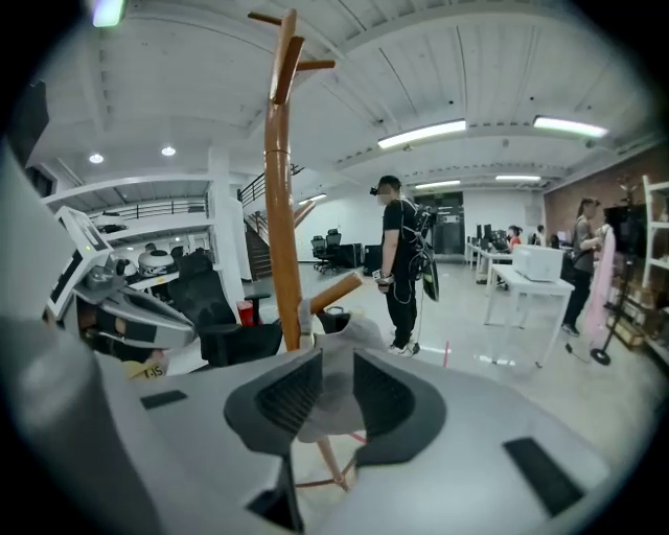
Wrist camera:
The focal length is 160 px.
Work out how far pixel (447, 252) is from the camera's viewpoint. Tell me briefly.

The z-distance from the camera to pixel (447, 252) is 445.2 centimeters.

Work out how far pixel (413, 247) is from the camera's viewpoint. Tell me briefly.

The z-distance from the camera to pixel (413, 247) is 108.1 centimeters.

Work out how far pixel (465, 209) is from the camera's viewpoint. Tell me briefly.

The z-distance from the camera to pixel (465, 209) is 386.2 centimeters.

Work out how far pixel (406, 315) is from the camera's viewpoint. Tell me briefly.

The z-distance from the camera to pixel (406, 315) is 121.8 centimeters.

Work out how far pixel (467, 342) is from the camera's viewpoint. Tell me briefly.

The z-distance from the camera to pixel (467, 342) is 130.9 centimeters.

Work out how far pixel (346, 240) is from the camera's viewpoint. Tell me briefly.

The z-distance from the camera to pixel (346, 240) is 472.8 centimeters.

